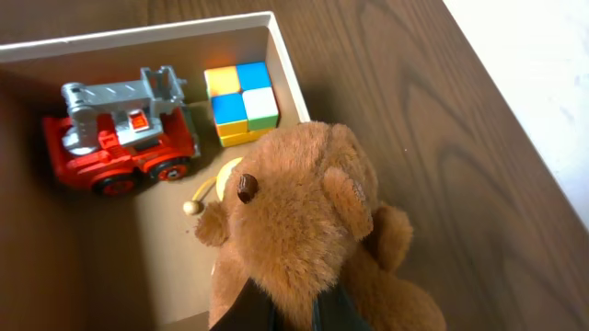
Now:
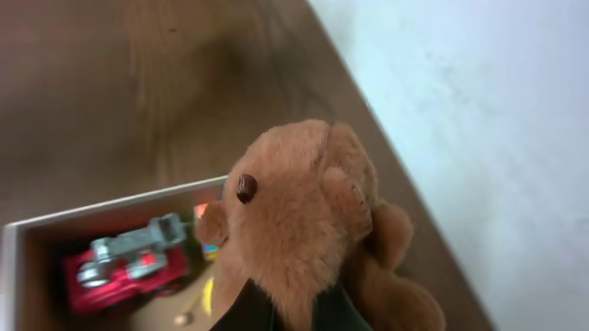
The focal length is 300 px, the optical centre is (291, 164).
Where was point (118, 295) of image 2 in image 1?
[110, 168]
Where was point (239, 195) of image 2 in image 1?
on the gripper
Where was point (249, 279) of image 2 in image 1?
on the gripper
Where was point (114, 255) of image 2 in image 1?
[89, 104]
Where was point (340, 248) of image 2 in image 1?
on the gripper
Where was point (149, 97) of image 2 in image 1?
out of view
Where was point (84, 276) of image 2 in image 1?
[67, 141]
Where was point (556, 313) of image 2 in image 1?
out of view
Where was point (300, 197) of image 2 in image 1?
moved
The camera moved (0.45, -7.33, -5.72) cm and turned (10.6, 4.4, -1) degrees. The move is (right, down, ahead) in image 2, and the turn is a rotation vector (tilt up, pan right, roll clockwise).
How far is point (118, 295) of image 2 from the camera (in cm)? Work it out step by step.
In image 1: (110, 168)
Lens distortion: small
With the camera's turn undone = (110, 168) rotated by (-10.6, -4.4, 1) degrees = (72, 222)
Parallax in y = 222 - 295 = -73 px
Pixels from centre = 222 - 164 = 58 px
Depth = (focal length · move down - pixels from centre · move ahead) / parallax = (300 · (-7.33) - 58 · (-5.72)) / (-73) = (-2199 - (-331.76)) / (-73) = -1867.24 / (-73) = 25.6 cm
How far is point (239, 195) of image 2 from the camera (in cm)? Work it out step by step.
In image 1: it moves with the camera, so can't triangulate
Estimated depth ≈ 9.2 cm
